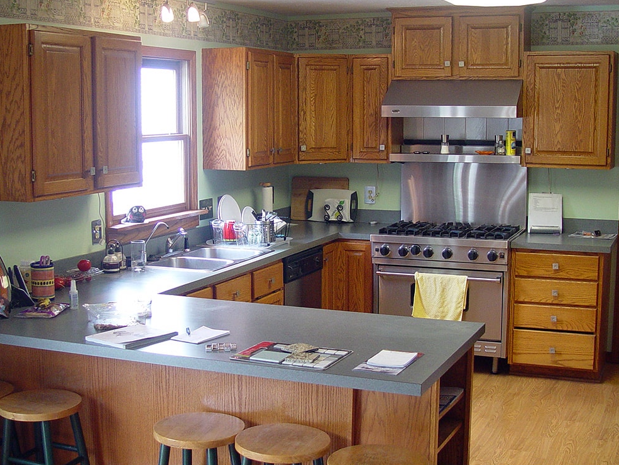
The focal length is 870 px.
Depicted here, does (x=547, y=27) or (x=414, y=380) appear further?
(x=547, y=27)

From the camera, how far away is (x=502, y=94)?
5816 mm

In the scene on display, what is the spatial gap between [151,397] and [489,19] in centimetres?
368

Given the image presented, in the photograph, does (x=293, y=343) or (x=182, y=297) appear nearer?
(x=293, y=343)

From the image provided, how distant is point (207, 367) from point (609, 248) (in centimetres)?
344

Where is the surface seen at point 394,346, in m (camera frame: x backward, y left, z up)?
(-3.20, -0.31, -0.42)

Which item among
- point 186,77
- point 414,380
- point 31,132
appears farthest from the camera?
point 186,77

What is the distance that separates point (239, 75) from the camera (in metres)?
5.51

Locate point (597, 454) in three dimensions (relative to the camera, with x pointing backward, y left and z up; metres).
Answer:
(-4.53, -1.49, -1.15)

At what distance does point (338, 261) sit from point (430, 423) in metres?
3.23

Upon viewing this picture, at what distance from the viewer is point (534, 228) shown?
6204 mm

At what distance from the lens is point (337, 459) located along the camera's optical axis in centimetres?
288

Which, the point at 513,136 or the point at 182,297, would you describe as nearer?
the point at 182,297

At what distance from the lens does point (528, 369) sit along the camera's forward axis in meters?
5.88

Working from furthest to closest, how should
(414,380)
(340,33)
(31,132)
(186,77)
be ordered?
(340,33) > (186,77) > (31,132) > (414,380)

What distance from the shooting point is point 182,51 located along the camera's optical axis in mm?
5338

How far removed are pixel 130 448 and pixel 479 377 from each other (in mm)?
3029

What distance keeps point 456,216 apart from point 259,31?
1991 mm

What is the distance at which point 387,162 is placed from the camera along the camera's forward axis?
20.8ft

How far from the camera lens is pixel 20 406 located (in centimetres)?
328

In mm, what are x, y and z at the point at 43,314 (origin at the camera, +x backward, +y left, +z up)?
(-3650, 1133, -348)

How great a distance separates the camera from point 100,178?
415 centimetres

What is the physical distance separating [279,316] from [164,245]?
67.0 inches
